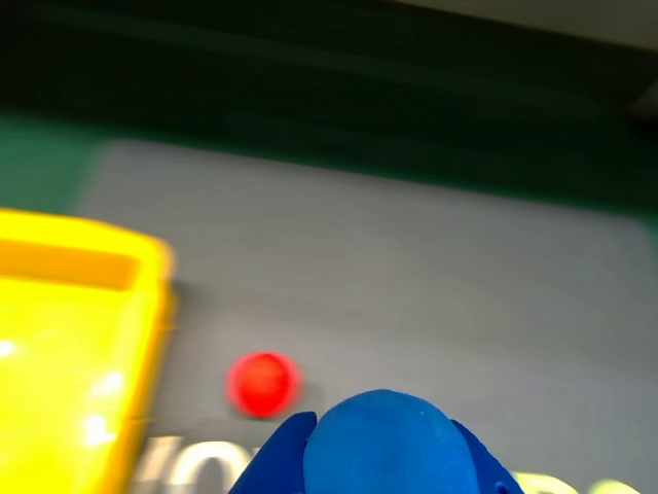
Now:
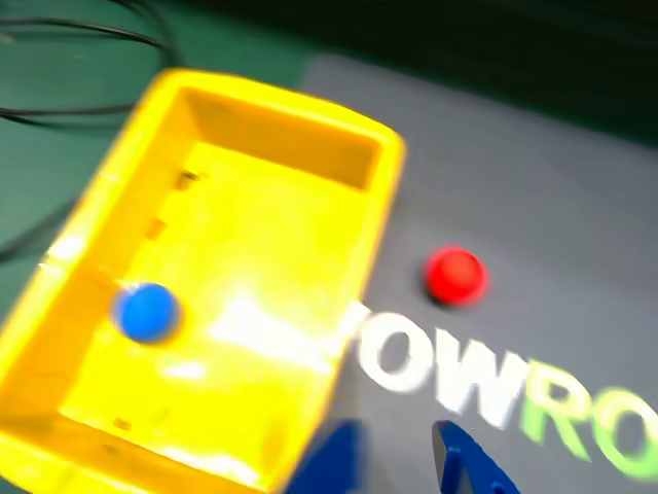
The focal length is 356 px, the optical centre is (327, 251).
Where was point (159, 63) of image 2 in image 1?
out of view
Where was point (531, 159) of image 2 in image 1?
[383, 228]
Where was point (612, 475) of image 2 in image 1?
out of view
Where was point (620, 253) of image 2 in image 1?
[480, 316]
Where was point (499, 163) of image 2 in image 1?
[352, 237]
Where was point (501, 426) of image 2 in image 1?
out of view
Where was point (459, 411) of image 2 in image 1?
out of view
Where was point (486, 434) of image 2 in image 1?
out of view
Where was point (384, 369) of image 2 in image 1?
out of view
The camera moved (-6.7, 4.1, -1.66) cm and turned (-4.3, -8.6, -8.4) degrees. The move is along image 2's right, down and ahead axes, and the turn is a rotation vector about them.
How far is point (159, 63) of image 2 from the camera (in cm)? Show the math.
Match in image 1: out of view, so can't triangulate
Depth by eye ≈ 27.9 cm
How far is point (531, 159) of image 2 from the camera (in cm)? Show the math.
Match in image 1: (383, 228)
Lens distortion: small
With the camera's turn undone = (383, 228) rotated by (4.3, 8.6, 8.4) degrees = (445, 213)
Parallax in x = 445 - 531 = -86 px
Pixels from centre = 445 - 327 = 118 px
Depth = (focal length * move right - pixels from centre * move ahead) / parallax = (356 * (-6.7) - 118 * (-1.66)) / (-86) = (-2385.2 - (-195.88)) / (-86) = -2189.32 / (-86) = 25.5 cm
